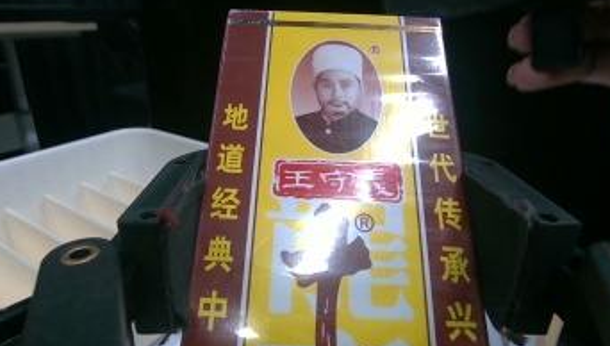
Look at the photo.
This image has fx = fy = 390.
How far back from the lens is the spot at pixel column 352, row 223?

Approximately 2.9 in.

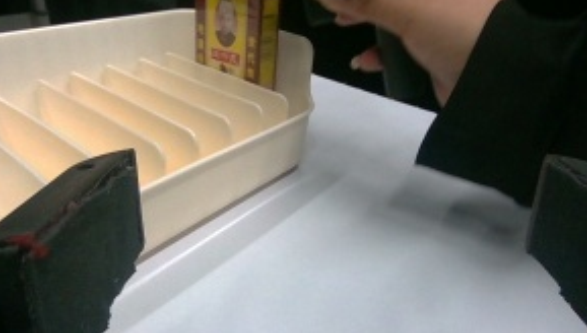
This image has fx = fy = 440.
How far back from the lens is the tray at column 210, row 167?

Approximately 9.5 in.

